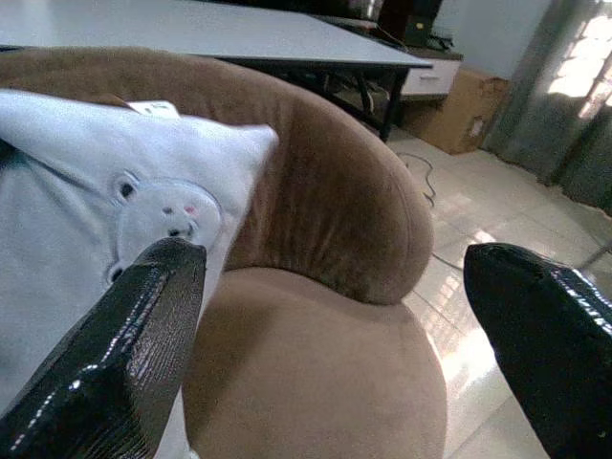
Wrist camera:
Query: Pixel x=281, y=126 further away than pixel x=468, y=441?
Result: no
Query: How much distance separates the camera from pixel x=265, y=242? Report lengths in centimeters. Roughly is fine. Write numbers in words.
Result: seventy-three centimetres
Query: Estimate the real-world distance between pixel x=468, y=441 and pixel x=265, y=242. Report lengths in centimeters. Roughly is fine. Write numbers in words.
Result: sixty-eight centimetres
Query: How far do you reckon pixel x=367, y=320 is from pixel x=294, y=298? Report lengths in centimeters. Roughly is fine. Write numbers in words.
Result: thirteen centimetres
